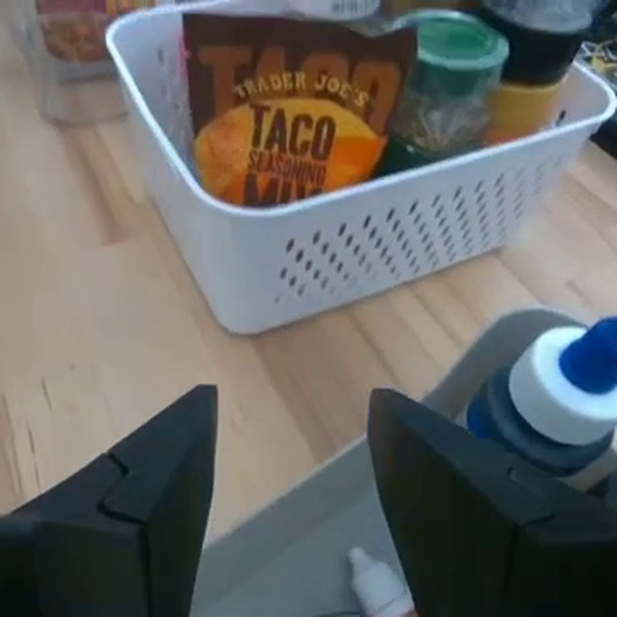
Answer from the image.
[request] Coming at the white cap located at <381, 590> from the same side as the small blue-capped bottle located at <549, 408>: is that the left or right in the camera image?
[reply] right
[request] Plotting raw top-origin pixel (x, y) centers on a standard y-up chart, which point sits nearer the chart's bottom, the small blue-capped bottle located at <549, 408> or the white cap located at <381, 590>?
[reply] the small blue-capped bottle
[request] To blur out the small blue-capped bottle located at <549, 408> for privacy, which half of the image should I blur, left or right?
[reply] right
